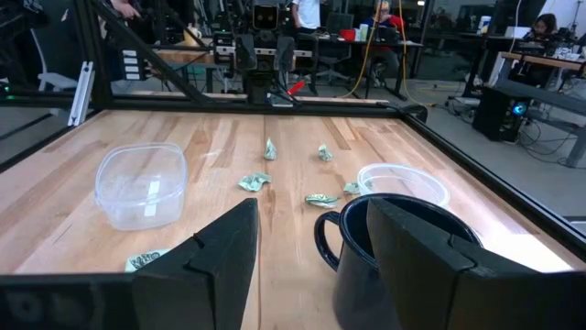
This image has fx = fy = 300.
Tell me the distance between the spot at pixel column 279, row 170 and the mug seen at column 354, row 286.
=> It comes to 277 mm.
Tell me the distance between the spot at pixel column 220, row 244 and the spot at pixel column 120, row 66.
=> It comes to 798 mm.
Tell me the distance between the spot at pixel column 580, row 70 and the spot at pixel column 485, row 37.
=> It comes to 1245 mm.
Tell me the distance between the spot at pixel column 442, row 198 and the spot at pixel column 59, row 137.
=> It comes to 626 mm.
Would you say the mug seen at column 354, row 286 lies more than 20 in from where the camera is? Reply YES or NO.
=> NO
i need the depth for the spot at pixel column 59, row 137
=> It's about 523 mm away.
